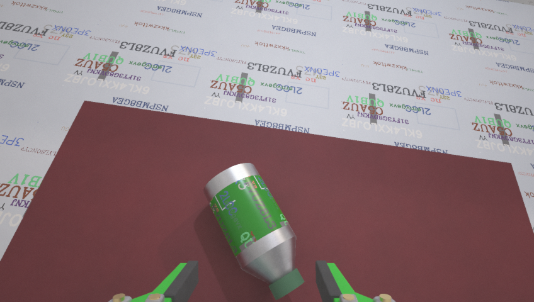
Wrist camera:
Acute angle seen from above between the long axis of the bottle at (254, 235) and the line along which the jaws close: 60 deg
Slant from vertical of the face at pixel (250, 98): 90 deg
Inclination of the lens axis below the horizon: 62 deg
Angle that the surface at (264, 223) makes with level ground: 7 deg
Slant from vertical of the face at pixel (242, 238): 51 deg
